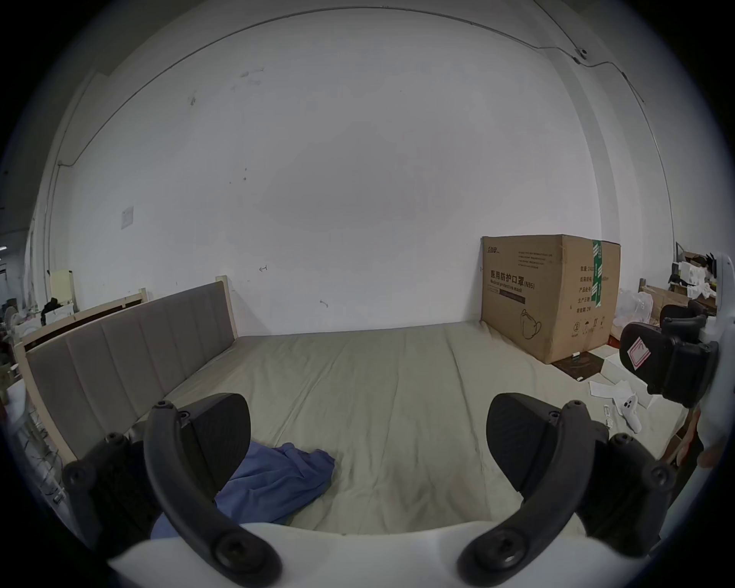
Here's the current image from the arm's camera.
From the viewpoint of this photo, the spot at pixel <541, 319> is sixty-nine centimetres away.
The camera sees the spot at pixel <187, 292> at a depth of seventy-eight centimetres.
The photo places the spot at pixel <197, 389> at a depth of sixty-one centimetres.
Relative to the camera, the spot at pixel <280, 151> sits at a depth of ninety-nine centimetres.
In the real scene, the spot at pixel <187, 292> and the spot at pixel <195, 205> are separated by sixty-six centimetres, point to point.
